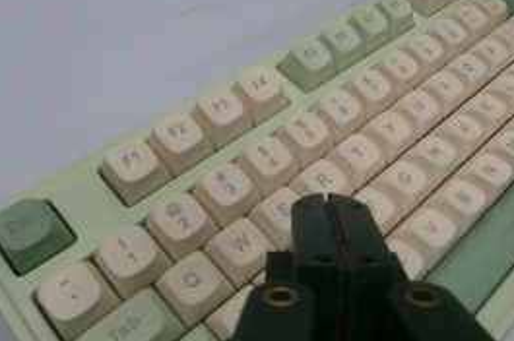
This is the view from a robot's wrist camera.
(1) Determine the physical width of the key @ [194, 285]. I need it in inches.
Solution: 0.7 inches.
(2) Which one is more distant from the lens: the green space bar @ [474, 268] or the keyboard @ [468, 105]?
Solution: The keyboard.
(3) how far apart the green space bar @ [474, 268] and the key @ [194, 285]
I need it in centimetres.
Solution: 9.0 centimetres.
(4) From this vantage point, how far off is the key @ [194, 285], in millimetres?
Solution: 126 millimetres.
